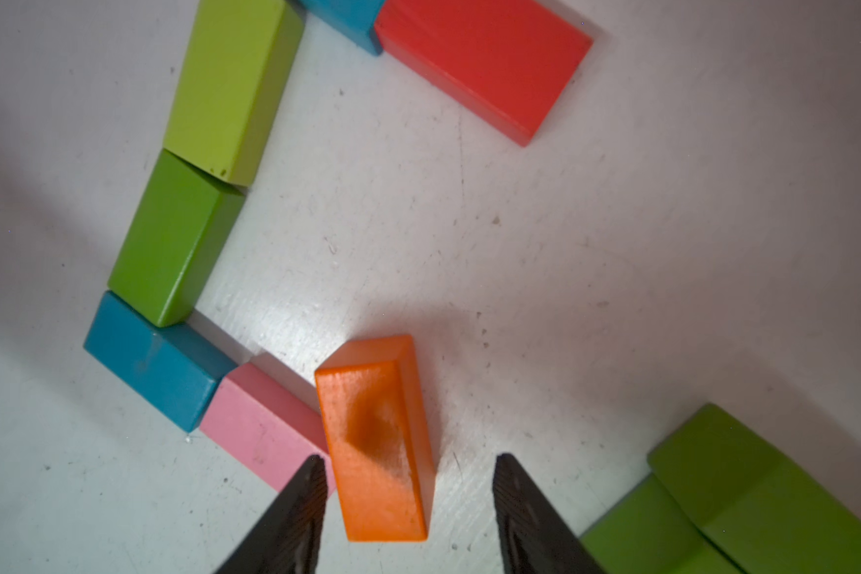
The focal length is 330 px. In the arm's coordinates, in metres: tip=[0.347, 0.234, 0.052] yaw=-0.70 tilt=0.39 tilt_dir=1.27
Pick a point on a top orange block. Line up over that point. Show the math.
Top orange block: at (483, 42)
Spot straight below the gripper: (425, 432)
Gap right in the picture ≈ 0.016 m
Gap up in the picture ≈ 0.118 m
Picture right, in the arm's axes = (cos(yaw), sin(yaw)) = (cos(-0.70), sin(-0.70)) = (0.765, -0.644)
Picture up, in the arm's axes = (-sin(yaw), cos(yaw)) = (0.644, 0.765)
Move = gap right × picture right + gap up × picture up = 0.016 × (0.765, -0.644) + 0.118 × (0.644, 0.765) = (0.088, 0.080) m
Goal = tip + move = (0.347, 0.234) + (0.088, 0.080) = (0.435, 0.314) m
Distance to move = √(0.088² + 0.080²) = 0.119 m
Lined up already (within 0.02 m)? 0.119 ≥ 0.02, so no
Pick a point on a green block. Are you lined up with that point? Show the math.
Green block: at (247, 25)
Spot straight below the gripper: (425, 432)
Gap right in the picture ≈ -0.063 m
Gap up in the picture ≈ 0.129 m
Picture right, in the arm's axes = (cos(yaw), sin(yaw)) = (cos(-0.70), sin(-0.70)) = (0.765, -0.644)
Picture up, in the arm's axes = (-sin(yaw), cos(yaw)) = (0.644, 0.765)
Move = gap right × picture right + gap up × picture up = -0.063 × (0.765, -0.644) + 0.129 × (0.644, 0.765) = (0.035, 0.139) m
Goal = tip + move = (0.347, 0.234) + (0.035, 0.139) = (0.382, 0.373) m
Distance to move = √(0.035² + 0.139²) = 0.143 m
Lined up (within 0.02 m)? 0.143 ≥ 0.02, so no
